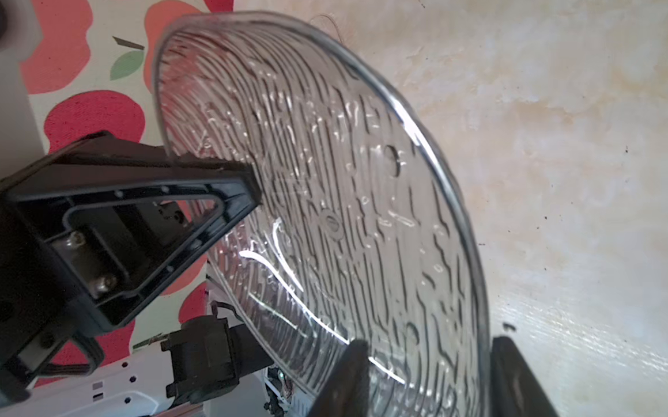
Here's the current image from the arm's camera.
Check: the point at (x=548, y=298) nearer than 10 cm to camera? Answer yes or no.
no
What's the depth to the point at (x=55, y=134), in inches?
28.9
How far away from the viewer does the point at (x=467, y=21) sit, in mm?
316
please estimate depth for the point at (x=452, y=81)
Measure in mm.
337
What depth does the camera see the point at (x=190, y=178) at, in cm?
17.1
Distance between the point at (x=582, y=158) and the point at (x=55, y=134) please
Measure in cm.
78.7
